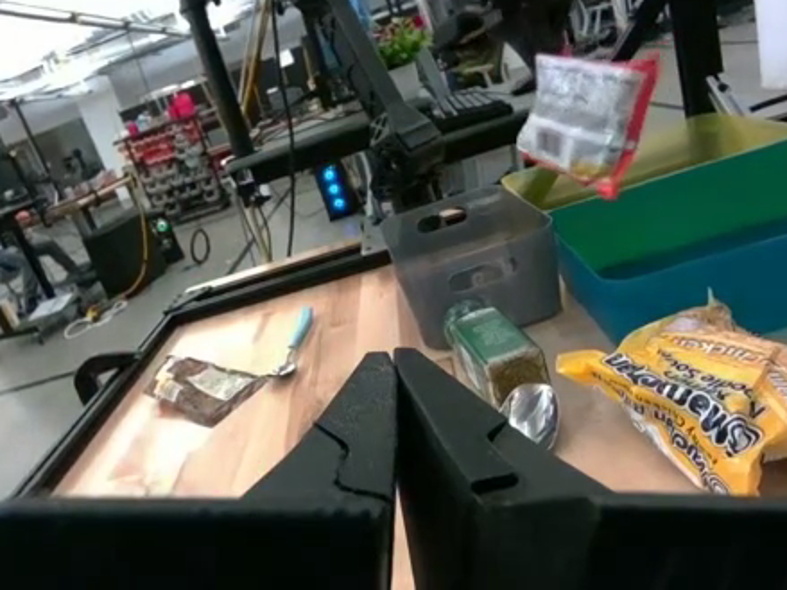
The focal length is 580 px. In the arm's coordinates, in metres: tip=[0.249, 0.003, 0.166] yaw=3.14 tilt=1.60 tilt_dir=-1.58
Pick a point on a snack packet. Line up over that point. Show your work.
Snack packet: at (734, 400)
Going straight down, the gripper lands: below the picture
Error right in the picture ≈ 0.135 m
Error up in the picture ≈ 0.138 m
Picture right, in the arm's axes = (cos(yaw), sin(yaw)) = (cos(3.14), sin(3.14)) = (-1.000, 0.002)
Picture up, in the arm's axes = (-sin(yaw), cos(yaw)) = (-0.002, -1.000)
Move = error right × picture right + error up × picture up = 0.135 × (-1.000, 0.002) + 0.138 × (-0.002, -1.000) = (-0.135, -0.138) m
New position = tip + move = (0.249, 0.003) + (-0.135, -0.138) = (0.114, -0.135) m
Distance to move = √((-0.135)² + (-0.138)²) = 0.193 m
Lined up already (within 0.02 m)? 0.193 ≥ 0.02, so no
